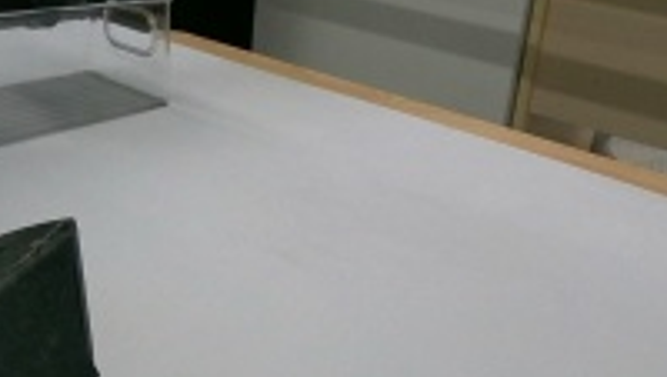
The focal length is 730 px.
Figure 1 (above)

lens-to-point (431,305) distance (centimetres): 30
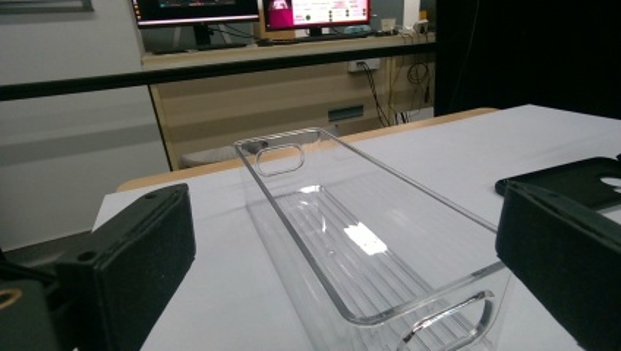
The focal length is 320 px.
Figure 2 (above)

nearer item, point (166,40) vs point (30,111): point (30,111)
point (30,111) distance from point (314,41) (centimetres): 128
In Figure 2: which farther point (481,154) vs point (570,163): point (481,154)
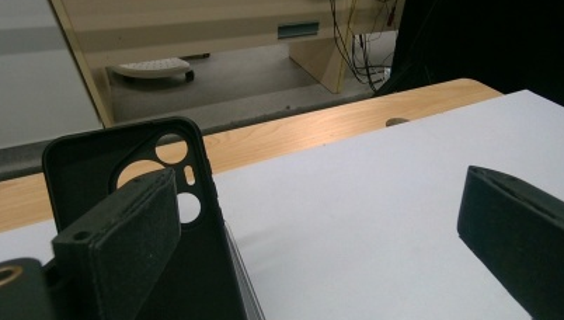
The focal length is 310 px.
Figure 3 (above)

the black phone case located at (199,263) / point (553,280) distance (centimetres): 15
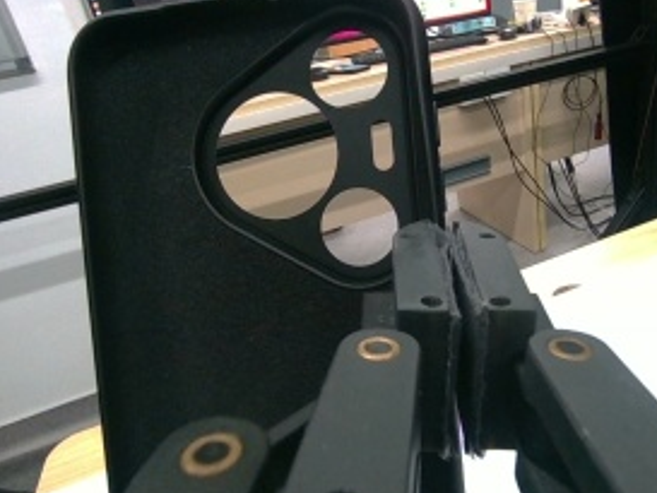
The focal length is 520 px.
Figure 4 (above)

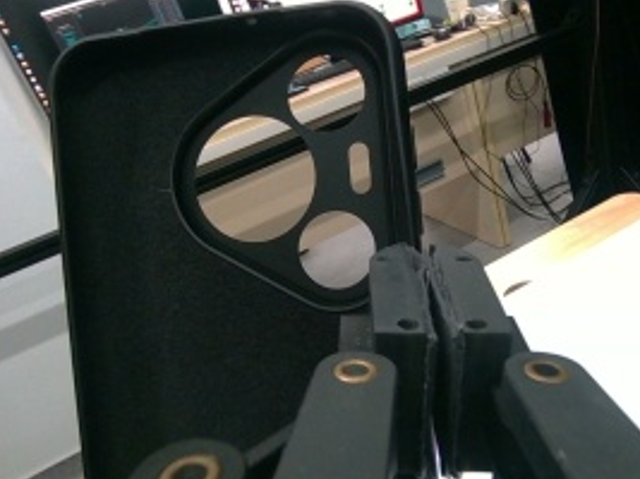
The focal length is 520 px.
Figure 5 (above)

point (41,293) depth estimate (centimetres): 136
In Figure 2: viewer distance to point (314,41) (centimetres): 171
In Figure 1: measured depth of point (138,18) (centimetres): 47
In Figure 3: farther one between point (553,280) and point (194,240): point (194,240)
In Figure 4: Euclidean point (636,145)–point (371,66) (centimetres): 82
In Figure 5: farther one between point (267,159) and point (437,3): point (437,3)
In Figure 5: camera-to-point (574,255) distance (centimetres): 59
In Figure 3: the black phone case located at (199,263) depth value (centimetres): 17
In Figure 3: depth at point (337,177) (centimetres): 32
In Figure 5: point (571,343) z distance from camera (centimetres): 43
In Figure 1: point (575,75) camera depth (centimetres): 152
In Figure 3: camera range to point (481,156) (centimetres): 36
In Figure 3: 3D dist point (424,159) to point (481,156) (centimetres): 8
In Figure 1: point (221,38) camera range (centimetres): 170
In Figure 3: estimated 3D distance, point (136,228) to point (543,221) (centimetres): 9
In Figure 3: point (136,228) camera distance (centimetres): 7
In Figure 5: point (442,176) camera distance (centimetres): 170
